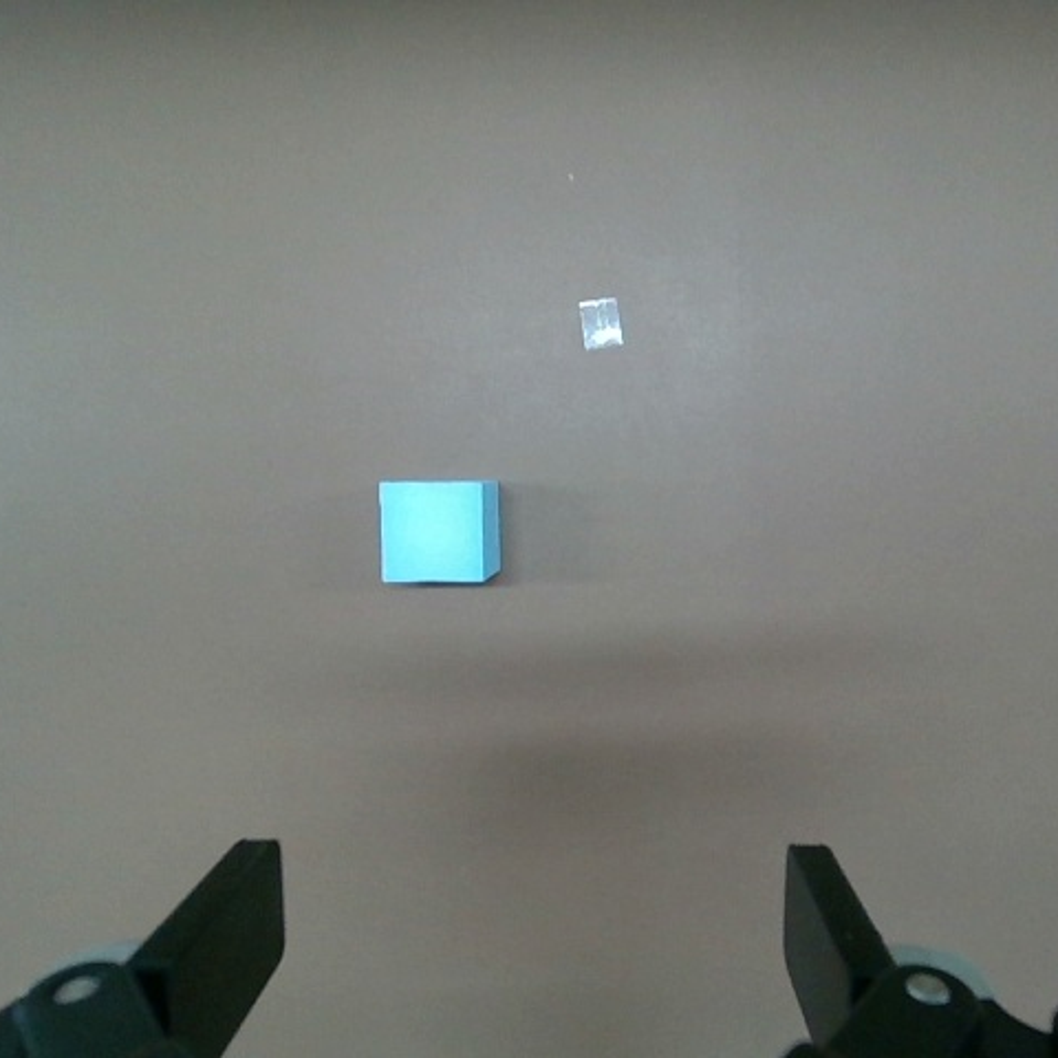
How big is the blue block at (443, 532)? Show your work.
Real span ≈ 6.8 cm
Edge pixels: (382, 532), (499, 532)
Apparent span = 499 - 382 = 117 px
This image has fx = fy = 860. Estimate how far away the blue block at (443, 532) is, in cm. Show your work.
Depth = focal length * real span / apparent span = 860 * 6.8 / 117 = 50.0 cm
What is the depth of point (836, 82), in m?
0.51
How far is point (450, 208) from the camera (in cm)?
52.9
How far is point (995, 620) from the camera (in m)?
0.54
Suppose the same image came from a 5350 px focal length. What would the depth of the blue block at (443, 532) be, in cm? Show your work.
Depth = focal length * real span / apparent span = 5350 * 6.8 / 117 = 310.9 cm
